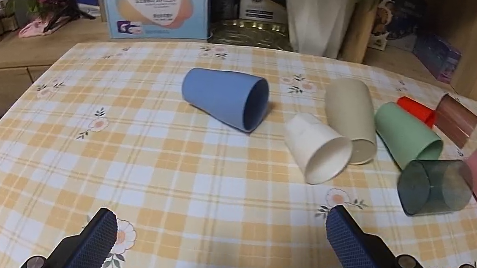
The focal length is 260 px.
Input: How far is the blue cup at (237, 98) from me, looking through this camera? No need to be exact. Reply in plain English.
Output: Roughly 12 in.
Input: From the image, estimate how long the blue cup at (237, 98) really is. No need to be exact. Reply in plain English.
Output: Around 5 in, longest side.
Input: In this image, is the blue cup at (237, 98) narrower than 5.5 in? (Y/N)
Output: Y.
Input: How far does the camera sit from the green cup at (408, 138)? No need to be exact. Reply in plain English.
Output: Estimated at 11 in.
